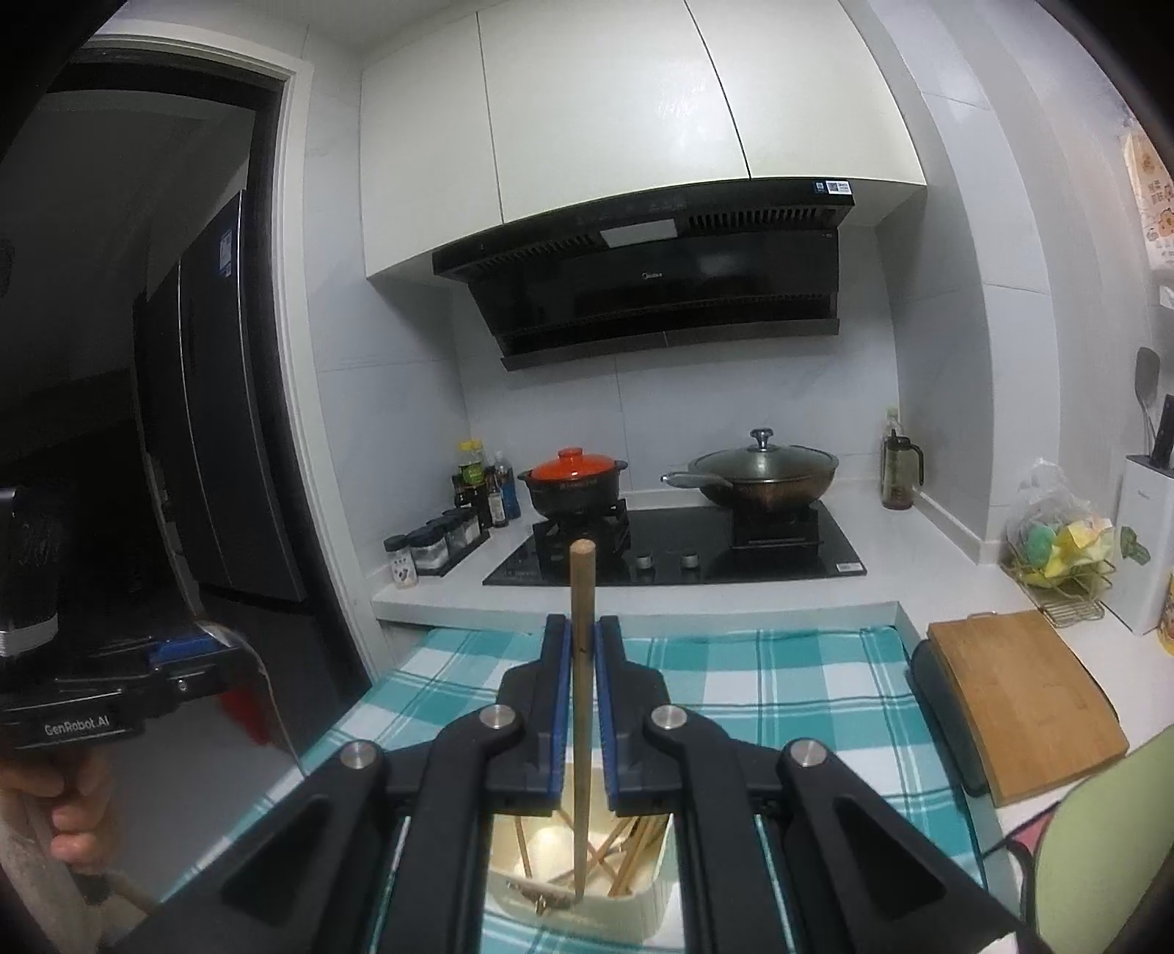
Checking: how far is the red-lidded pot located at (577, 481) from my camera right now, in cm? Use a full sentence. From the viewpoint of this photo, the red-lidded pot located at (577, 481) is 94.1 centimeters away.
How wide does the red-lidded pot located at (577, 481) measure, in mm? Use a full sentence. Edge to edge, the red-lidded pot located at (577, 481) spans 202 millimeters.
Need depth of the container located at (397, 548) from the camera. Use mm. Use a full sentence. In this image, the depth of the container located at (397, 548) is roughly 917 millimeters.
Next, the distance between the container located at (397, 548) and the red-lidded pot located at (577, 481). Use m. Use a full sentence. Going straight from the container located at (397, 548) to the red-lidded pot located at (577, 481) covers 0.414 meters.
